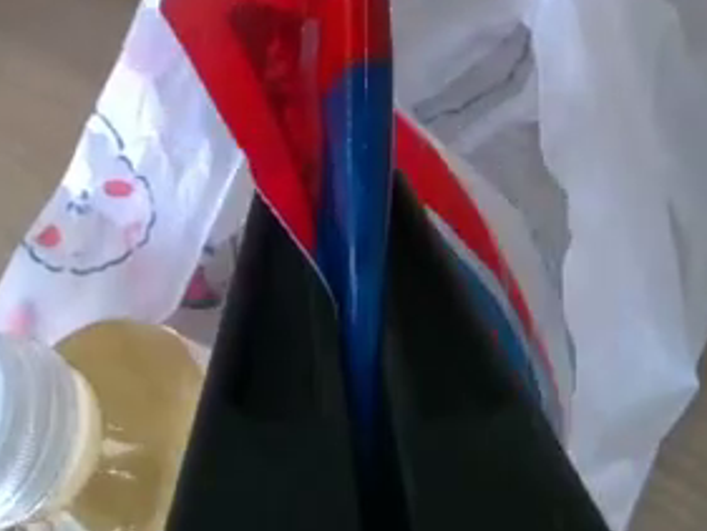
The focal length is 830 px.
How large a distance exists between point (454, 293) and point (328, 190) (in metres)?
0.018

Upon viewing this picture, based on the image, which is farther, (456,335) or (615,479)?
(615,479)

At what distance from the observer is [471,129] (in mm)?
328

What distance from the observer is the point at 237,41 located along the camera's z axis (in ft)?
0.296

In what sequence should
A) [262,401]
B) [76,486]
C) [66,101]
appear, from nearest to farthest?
[262,401] < [76,486] < [66,101]

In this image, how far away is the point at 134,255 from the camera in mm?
330

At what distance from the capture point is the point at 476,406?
0.082 meters

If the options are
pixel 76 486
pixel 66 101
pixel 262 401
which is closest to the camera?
pixel 262 401

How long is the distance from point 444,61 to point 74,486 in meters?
0.219

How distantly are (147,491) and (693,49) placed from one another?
0.202 meters

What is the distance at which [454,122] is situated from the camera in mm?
332

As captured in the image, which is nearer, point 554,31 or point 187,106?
point 554,31

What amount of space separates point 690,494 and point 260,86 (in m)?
0.220

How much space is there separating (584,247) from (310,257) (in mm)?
141

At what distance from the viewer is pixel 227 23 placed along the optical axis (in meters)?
0.090

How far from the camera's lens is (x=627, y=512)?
0.778ft

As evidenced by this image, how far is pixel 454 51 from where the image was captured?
12.59 inches

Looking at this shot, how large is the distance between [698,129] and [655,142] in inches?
0.82

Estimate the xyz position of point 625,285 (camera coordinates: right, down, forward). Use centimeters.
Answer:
(7.0, 0.5, 22.5)

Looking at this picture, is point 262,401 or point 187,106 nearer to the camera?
point 262,401

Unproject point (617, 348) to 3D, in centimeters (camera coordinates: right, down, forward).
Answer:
(6.7, 2.1, 22.1)

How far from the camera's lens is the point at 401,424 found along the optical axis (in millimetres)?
80

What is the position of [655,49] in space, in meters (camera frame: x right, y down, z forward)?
(0.087, -0.063, 0.245)
